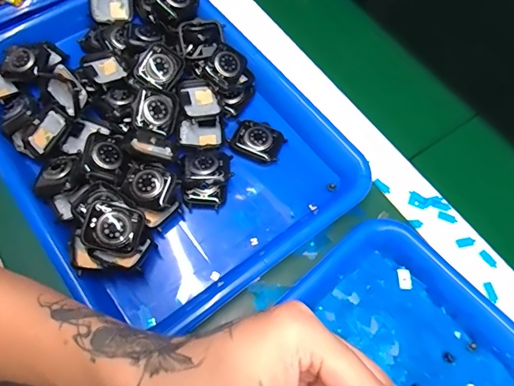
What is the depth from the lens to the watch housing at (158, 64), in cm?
36.9
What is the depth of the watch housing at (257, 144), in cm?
37.0
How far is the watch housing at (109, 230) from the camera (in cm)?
30.8
